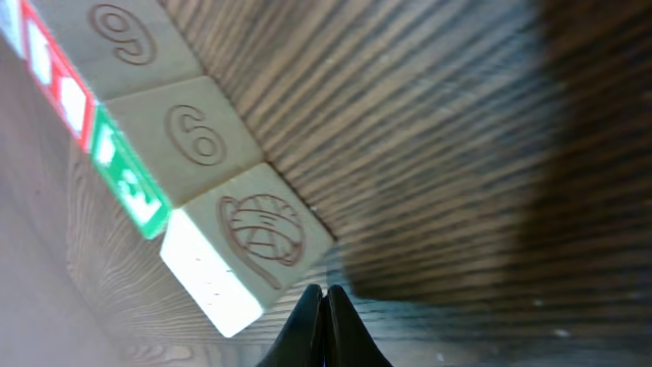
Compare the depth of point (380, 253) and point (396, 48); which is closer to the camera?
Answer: point (396, 48)
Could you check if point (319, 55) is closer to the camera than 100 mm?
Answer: yep
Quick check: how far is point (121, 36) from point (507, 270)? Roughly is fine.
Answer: approx. 105 mm
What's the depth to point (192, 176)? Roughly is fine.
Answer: approx. 79 mm
